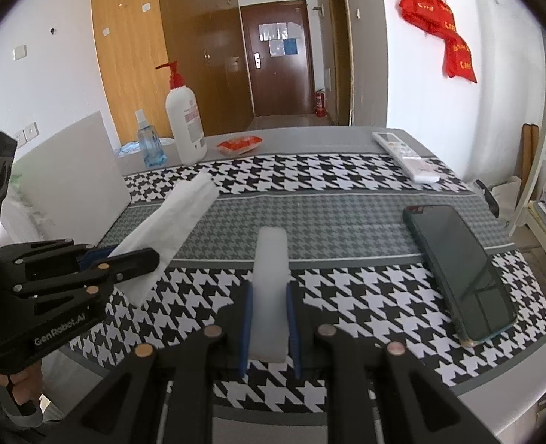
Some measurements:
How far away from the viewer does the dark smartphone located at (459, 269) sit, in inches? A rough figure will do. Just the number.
6
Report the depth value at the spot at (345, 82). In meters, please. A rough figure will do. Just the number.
2.17
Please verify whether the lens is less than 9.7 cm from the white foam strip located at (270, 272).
no
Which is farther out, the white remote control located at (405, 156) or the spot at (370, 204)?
white remote control located at (405, 156)
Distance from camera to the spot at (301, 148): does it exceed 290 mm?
yes
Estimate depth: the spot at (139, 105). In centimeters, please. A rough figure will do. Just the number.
122
